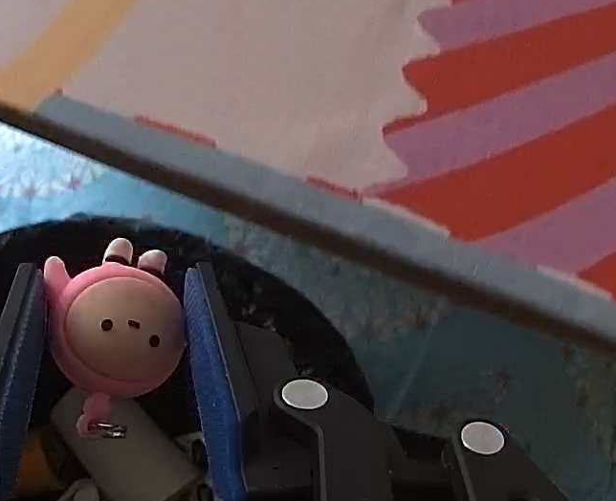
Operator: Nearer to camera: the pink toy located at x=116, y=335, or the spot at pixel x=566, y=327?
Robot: the pink toy located at x=116, y=335
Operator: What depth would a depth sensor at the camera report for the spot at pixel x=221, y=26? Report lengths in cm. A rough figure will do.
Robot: about 19 centimetres
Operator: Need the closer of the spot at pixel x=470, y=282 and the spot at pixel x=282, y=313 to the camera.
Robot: the spot at pixel x=470, y=282
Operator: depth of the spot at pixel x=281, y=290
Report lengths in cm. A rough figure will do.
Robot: about 26 centimetres
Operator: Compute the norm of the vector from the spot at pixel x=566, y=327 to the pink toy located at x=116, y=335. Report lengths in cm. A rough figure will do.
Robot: about 11 centimetres
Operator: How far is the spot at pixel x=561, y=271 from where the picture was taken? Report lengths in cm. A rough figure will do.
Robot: about 15 centimetres
